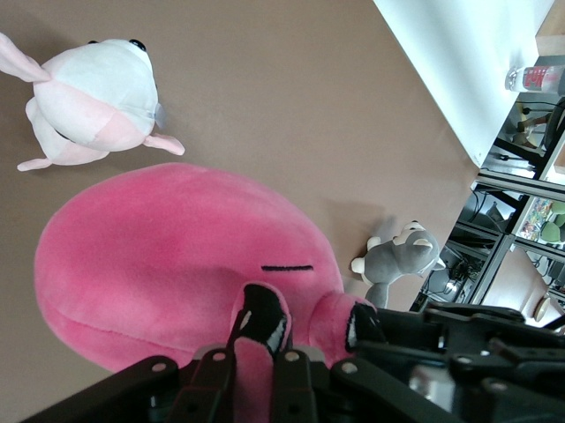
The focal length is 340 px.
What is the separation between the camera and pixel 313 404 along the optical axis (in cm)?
8.8

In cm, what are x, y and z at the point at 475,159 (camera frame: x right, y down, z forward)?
(61.0, -18.1, 108.9)

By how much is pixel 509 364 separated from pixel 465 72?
3.140 feet

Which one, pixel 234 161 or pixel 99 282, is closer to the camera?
pixel 99 282

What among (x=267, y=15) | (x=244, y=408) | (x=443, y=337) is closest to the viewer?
(x=244, y=408)

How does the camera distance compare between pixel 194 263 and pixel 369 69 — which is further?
pixel 369 69

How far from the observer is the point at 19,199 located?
0.41m

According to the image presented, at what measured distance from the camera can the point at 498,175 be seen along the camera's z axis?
45.07 inches

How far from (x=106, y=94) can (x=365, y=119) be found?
1.836ft

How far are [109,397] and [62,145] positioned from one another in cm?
35.8

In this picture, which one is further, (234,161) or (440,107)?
(440,107)

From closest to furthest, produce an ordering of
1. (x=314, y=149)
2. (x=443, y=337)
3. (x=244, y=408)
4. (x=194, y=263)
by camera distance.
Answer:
(x=244, y=408) < (x=194, y=263) < (x=443, y=337) < (x=314, y=149)

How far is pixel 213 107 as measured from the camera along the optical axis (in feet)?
1.72

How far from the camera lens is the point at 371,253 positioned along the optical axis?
84.5cm

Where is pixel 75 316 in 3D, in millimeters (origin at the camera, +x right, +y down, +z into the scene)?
(-98, 47, 158)

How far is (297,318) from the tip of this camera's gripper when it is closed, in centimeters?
2.0

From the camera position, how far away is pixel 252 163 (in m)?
0.60

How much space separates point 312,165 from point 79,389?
55.1cm

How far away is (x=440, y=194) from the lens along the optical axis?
3.395ft

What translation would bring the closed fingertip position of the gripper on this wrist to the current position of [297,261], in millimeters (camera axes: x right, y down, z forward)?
(17, -38, 13)

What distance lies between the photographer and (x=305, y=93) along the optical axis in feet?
2.04

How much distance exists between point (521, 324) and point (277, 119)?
0.49 m

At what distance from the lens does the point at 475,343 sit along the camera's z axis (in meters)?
0.19

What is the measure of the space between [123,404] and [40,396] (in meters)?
0.55

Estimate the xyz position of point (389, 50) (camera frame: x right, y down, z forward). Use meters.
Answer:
(0.221, -0.348, 0.718)

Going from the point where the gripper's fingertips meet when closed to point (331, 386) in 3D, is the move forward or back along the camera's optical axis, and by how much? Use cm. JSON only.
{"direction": "back", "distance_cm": 5.5}

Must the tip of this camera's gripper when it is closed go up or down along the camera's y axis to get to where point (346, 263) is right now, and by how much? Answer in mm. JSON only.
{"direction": "down", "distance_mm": 59}
